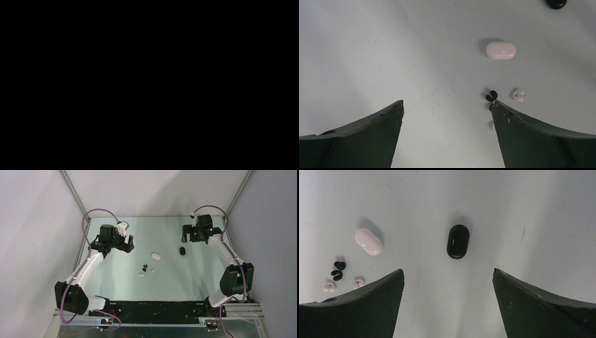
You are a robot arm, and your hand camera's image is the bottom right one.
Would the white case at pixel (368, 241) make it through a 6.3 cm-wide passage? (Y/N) Y
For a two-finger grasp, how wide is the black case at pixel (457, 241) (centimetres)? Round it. 4 cm
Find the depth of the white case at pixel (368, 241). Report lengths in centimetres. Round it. 32 cm
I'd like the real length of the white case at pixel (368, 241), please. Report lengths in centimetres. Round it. 7 cm
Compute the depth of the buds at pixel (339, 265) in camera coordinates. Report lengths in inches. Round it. 14 in
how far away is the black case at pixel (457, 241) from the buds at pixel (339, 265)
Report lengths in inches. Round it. 11 in
